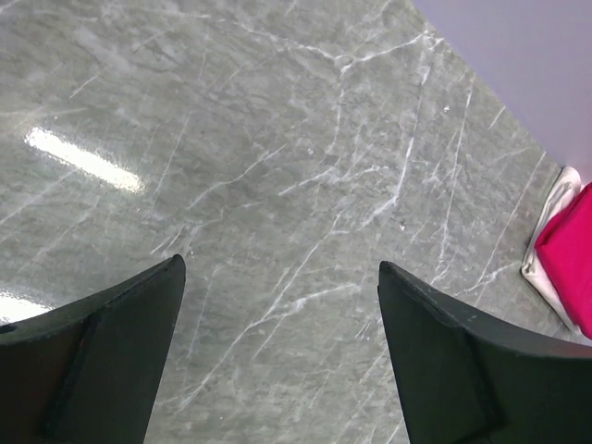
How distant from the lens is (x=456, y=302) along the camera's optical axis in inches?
3.94

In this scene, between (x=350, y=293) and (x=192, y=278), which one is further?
(x=350, y=293)

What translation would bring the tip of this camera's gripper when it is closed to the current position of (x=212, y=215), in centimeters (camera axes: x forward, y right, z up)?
(22.6, -7.9, 2.7)

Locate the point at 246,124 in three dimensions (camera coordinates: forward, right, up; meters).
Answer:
(0.391, -0.052, 0.108)

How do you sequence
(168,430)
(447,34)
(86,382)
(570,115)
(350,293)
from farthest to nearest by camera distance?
(570,115)
(447,34)
(350,293)
(168,430)
(86,382)

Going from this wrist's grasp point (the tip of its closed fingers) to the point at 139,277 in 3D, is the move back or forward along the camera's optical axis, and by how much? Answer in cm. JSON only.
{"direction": "back", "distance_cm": 3.4}

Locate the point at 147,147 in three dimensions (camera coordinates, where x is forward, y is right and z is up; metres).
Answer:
(0.343, -0.140, 0.073)

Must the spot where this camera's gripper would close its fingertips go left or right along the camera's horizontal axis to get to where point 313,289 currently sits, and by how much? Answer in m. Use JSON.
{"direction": "right", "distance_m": 0.028}

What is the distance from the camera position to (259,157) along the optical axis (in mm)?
399

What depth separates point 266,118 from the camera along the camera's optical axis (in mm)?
402

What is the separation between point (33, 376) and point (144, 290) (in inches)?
1.82

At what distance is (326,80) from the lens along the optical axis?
438mm

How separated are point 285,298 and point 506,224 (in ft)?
1.452

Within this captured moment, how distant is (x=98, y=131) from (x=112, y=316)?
0.285 m

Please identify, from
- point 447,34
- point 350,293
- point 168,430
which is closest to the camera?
point 168,430

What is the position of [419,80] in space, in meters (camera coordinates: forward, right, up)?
(0.515, 0.178, 0.206)

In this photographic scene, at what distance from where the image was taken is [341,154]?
45.2 centimetres

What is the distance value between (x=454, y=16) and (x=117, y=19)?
43.6cm

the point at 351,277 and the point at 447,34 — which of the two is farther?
the point at 447,34

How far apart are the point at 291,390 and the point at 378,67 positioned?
425 millimetres

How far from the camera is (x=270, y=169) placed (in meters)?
0.406

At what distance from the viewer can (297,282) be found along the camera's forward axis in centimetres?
42.7

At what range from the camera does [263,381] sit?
0.409m

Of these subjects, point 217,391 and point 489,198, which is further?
point 489,198

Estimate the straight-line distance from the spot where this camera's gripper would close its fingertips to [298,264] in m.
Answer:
0.279

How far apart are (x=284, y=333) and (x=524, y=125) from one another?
569 millimetres

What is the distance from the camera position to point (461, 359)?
75 mm
